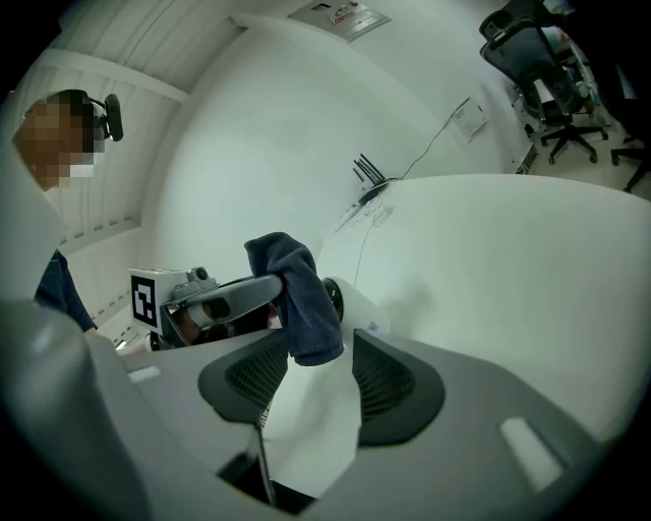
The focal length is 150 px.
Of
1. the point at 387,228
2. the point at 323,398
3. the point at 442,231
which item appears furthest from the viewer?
the point at 387,228

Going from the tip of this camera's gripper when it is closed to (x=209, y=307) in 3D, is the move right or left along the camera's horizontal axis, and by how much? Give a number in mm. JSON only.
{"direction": "left", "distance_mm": 104}

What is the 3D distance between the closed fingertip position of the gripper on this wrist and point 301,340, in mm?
43

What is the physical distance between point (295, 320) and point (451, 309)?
0.170 meters

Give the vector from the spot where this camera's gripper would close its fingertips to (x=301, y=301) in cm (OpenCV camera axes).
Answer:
(-1.3, -0.9, 3.3)

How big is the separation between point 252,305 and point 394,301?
0.198 m

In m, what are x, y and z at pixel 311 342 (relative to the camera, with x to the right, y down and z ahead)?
(-0.011, 0.081, 0.131)

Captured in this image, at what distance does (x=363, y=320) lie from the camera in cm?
17.4

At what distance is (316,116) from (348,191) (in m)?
0.571

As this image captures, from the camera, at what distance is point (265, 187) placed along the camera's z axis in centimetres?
103.0

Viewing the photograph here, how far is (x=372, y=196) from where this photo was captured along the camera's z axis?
0.792 m

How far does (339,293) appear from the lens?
0.176 m

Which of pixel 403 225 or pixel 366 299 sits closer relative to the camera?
pixel 366 299

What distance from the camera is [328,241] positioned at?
3.259 feet

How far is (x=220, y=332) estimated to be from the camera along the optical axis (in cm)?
16.1

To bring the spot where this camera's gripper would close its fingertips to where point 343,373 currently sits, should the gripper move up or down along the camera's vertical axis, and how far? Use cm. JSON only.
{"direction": "down", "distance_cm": 12.0}

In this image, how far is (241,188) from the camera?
1036mm

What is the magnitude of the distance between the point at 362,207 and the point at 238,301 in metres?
0.888

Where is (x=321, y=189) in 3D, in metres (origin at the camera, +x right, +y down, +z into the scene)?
(-0.010, -0.454, 1.020)

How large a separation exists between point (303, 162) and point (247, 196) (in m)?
0.490

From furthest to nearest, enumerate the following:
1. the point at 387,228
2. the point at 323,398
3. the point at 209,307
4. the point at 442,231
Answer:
1. the point at 387,228
2. the point at 442,231
3. the point at 323,398
4. the point at 209,307

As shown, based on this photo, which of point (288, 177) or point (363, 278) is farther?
point (288, 177)

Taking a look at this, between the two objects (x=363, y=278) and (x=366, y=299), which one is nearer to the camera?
(x=366, y=299)

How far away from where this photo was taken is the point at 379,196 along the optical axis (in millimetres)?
736

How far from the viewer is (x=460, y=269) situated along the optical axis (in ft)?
0.519

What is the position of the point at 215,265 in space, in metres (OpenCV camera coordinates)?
(-1.045, 0.097, 1.309)

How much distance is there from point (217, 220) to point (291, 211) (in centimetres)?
67.0
